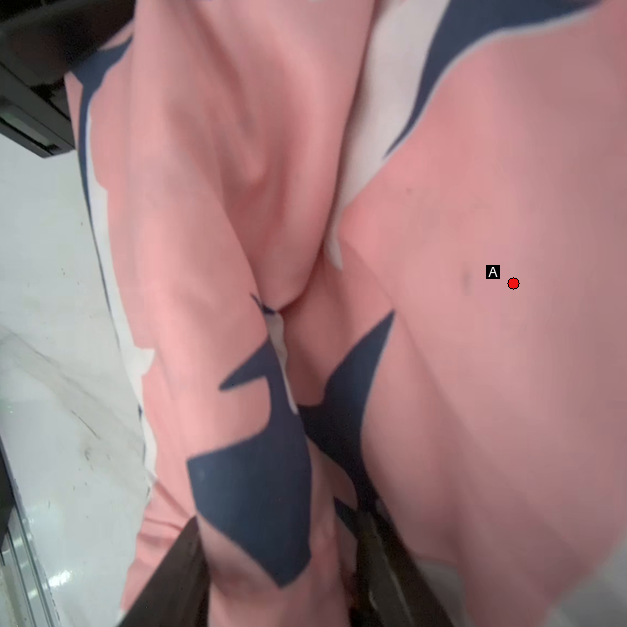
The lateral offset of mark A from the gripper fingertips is 0.037 metres right.
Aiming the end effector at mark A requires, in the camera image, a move up.
